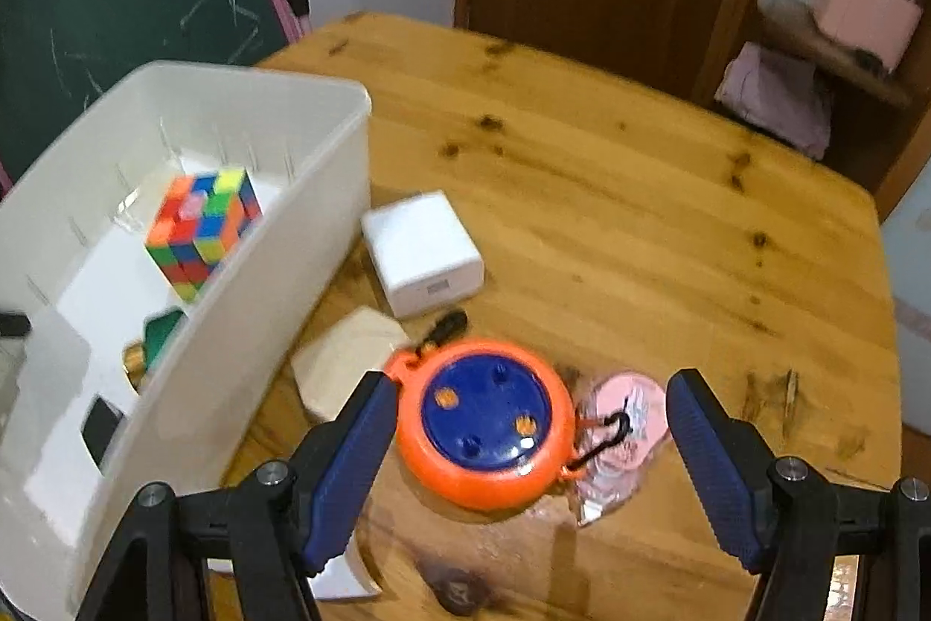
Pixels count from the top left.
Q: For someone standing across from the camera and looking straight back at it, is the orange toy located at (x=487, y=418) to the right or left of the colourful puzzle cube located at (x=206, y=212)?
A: Left
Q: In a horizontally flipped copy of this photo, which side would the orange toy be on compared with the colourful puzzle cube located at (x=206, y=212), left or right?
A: Left
